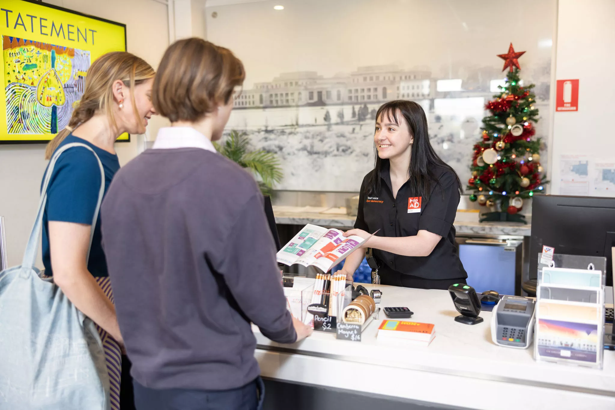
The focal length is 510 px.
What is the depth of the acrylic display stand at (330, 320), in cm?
165.5
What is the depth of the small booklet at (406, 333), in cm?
155.1
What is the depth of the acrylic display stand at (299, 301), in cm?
168.9
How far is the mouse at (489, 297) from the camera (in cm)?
194.8
